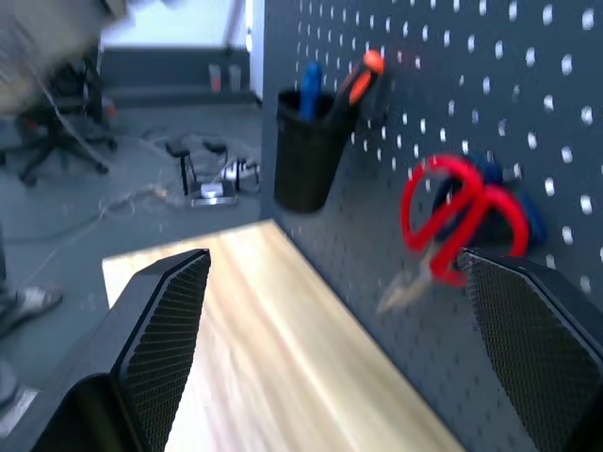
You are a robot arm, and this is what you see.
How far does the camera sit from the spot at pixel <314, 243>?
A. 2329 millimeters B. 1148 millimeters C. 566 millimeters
C
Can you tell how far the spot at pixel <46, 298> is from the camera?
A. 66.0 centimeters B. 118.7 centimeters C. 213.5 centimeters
B
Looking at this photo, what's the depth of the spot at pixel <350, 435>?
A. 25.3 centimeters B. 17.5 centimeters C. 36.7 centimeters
C
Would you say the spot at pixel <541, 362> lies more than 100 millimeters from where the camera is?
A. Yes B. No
B
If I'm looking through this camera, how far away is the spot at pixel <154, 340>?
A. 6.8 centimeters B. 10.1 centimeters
A
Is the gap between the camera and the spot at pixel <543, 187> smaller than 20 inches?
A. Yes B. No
A
